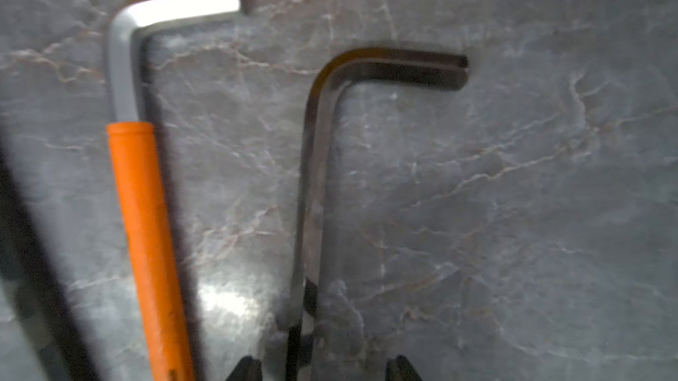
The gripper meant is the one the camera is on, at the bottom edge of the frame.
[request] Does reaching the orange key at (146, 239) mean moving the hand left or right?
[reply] left
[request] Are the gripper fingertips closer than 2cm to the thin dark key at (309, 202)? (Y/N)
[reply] N.
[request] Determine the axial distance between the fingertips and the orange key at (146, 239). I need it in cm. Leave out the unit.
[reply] 1.2
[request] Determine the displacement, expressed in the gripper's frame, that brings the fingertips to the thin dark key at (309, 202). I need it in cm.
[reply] left: 0.4, up: 4.6 and forward: 2.2
